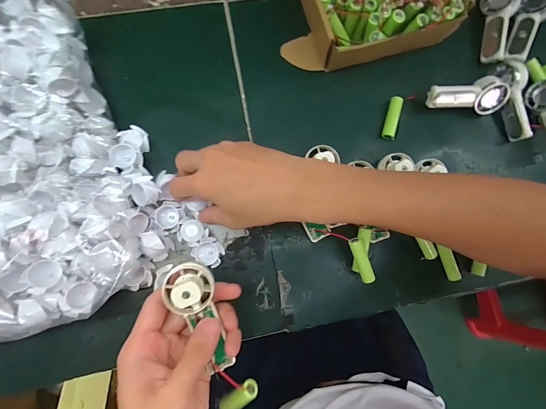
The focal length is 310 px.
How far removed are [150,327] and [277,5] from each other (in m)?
0.384

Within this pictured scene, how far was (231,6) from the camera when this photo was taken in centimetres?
37.4

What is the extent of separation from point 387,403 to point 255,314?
7.61 inches

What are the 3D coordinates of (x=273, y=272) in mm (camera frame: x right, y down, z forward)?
(1, 76, 343)

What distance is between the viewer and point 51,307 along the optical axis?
28.1 centimetres

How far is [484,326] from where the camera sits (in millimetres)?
962

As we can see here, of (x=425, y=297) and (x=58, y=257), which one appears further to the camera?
(x=425, y=297)

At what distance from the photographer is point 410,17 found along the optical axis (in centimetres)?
33.4

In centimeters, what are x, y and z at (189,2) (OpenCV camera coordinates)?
(-10.0, -24.2, 37.2)

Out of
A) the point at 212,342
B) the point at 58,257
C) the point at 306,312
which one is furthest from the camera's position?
the point at 306,312

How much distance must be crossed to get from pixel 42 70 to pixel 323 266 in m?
0.333

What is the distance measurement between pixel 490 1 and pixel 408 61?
111 millimetres

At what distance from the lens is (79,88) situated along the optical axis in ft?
1.023

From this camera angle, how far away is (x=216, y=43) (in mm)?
375

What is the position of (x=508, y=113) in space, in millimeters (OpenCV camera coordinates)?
(283, -109, 356)

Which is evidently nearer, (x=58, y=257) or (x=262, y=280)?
(x=58, y=257)

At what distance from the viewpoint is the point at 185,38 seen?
14.82 inches

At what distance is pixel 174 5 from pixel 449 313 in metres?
1.186

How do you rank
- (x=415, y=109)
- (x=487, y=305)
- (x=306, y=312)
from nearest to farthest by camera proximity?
(x=306, y=312), (x=415, y=109), (x=487, y=305)

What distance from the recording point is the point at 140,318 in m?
0.245

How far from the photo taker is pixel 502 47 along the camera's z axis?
0.356 metres

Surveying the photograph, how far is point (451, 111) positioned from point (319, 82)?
17.1 centimetres

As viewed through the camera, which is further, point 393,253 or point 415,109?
point 415,109
